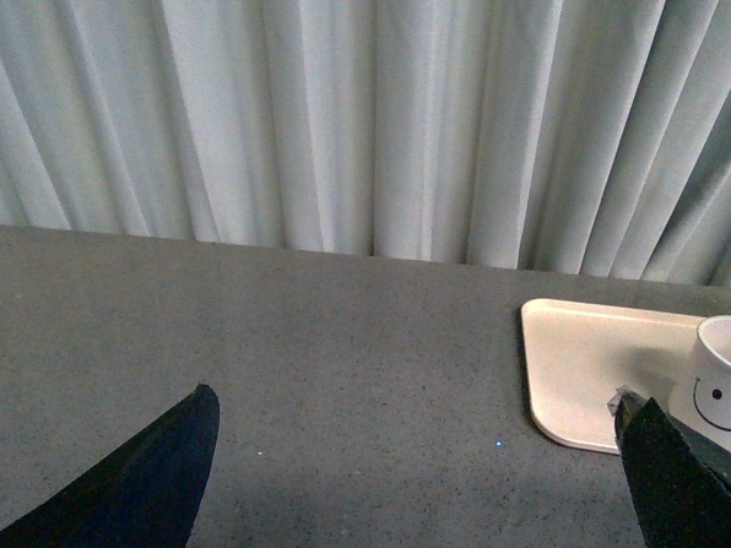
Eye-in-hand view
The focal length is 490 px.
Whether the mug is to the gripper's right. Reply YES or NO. YES
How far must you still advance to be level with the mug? 21.0 centimetres
